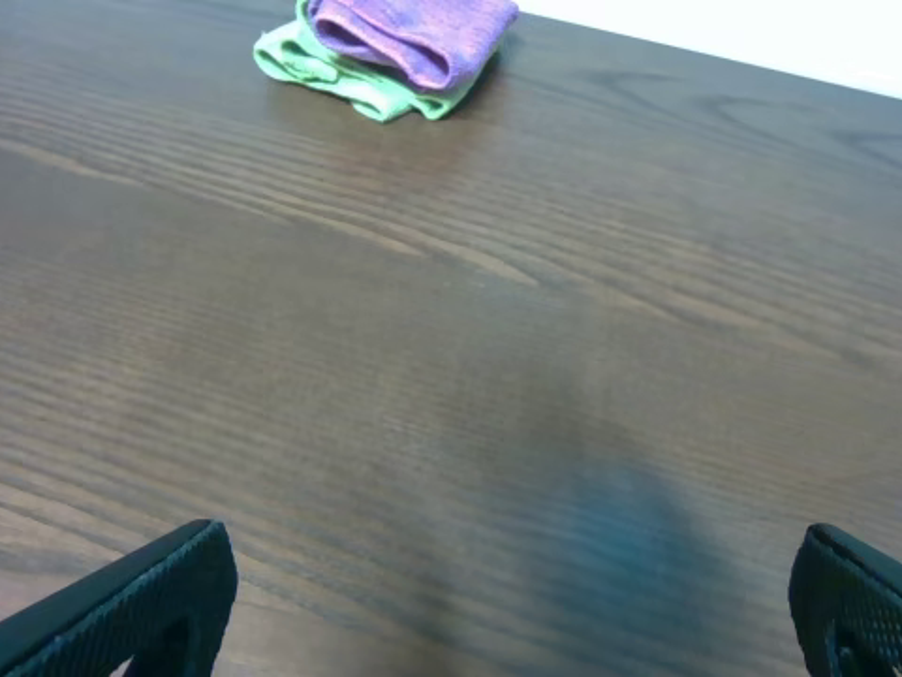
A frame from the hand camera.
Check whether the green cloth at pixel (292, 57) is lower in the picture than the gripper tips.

No

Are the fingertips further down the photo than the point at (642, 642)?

No

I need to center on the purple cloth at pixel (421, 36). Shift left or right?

Left

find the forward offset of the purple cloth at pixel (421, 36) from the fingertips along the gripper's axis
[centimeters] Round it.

Approximately 34 centimeters

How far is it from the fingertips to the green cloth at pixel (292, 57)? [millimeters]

Approximately 395 millimeters

